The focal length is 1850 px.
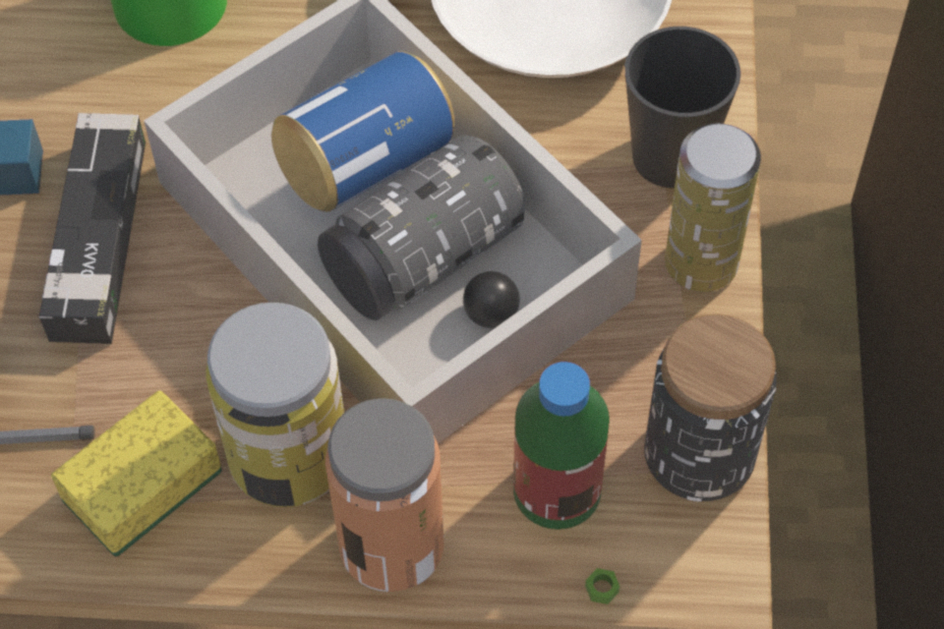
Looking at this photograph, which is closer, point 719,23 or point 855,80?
point 719,23

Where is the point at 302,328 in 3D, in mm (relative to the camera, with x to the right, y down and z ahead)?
(-104, 9, 1137)

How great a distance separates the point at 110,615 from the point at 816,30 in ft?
5.316

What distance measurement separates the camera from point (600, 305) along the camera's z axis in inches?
50.15

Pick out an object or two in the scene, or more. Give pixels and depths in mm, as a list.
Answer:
- ball (491, 299): 1263 mm

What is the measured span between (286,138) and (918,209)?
0.917 metres

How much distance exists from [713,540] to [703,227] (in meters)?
0.208

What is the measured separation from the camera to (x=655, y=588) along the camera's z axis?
119.3cm

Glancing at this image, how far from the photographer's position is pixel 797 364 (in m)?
2.265

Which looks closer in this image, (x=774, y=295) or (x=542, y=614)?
(x=542, y=614)

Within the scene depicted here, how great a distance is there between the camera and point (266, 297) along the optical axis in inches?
51.43

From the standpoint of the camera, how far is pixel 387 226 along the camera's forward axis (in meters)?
1.246

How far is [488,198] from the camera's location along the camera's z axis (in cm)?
127.0

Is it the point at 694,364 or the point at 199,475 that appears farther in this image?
the point at 199,475

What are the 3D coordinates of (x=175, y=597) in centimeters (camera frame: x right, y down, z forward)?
(-19.1, 18.2, 119.3)

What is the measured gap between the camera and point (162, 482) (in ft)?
3.913

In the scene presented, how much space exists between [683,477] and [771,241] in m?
1.207

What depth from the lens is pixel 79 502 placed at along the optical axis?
1186 millimetres
